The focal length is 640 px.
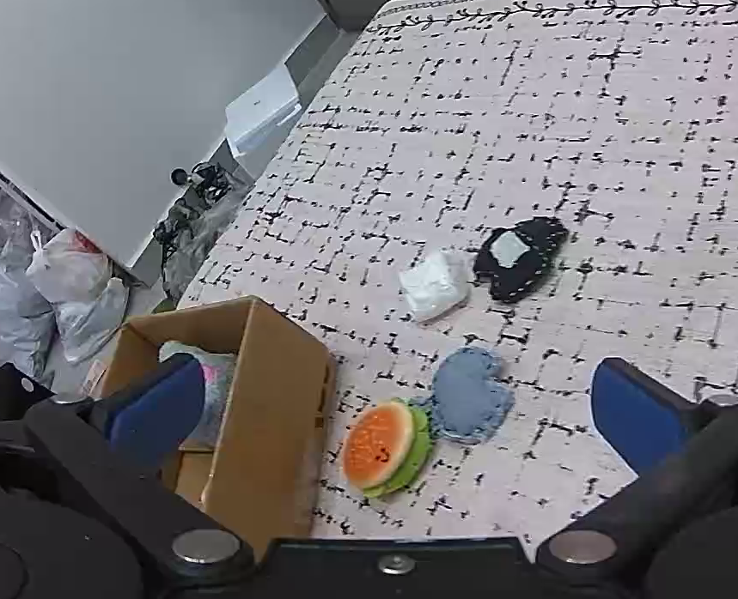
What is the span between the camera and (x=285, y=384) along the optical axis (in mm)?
408

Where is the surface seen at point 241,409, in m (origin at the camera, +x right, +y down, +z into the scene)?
(-0.076, 0.067, 0.376)

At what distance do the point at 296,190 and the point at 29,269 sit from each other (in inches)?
42.66

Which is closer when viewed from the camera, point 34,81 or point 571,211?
point 571,211

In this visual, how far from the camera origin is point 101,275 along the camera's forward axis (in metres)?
1.461

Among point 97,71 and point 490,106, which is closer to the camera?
point 490,106

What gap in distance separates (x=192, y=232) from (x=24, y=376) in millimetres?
516

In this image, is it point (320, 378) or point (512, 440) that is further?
point (320, 378)

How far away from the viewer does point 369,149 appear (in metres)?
0.571

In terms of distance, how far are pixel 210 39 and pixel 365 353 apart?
1300 millimetres

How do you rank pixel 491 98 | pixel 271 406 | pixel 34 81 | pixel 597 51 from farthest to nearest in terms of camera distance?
pixel 34 81, pixel 491 98, pixel 597 51, pixel 271 406

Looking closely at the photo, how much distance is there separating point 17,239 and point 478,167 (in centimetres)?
138.7

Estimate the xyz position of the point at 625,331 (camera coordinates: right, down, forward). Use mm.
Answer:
(145, 21, 345)

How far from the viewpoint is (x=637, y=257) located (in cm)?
36.9

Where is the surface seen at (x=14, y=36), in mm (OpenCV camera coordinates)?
(-806, -557, 1188)

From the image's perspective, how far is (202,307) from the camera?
0.434 meters

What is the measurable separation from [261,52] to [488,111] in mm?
1255

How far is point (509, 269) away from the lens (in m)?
0.413

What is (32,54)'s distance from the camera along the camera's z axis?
48.30 inches

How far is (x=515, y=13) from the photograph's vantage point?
0.547 m

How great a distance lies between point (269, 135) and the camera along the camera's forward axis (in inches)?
54.82

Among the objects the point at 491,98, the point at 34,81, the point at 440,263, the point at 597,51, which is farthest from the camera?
the point at 34,81

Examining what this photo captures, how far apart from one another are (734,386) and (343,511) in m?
0.249
